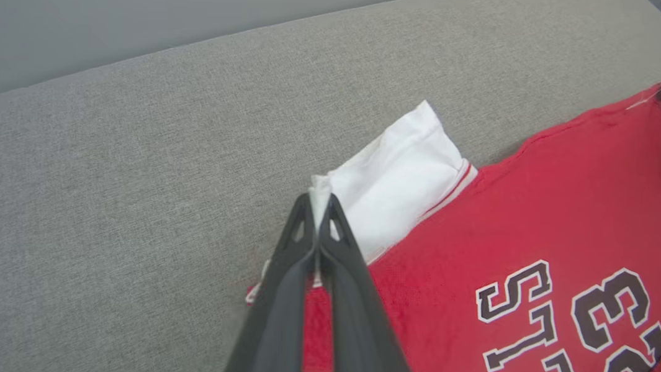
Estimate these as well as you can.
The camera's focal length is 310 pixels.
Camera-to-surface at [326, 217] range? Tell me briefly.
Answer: I'd estimate 94 millimeters.
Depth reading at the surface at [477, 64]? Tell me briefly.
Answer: It's roughly 306 millimeters from the lens.
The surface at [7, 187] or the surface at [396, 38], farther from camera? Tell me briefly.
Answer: That would be the surface at [396, 38].
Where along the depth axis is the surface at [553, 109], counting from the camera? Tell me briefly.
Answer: Its depth is about 302 millimeters.
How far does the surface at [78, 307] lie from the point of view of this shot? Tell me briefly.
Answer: The surface at [78, 307] sits about 168 millimeters away.
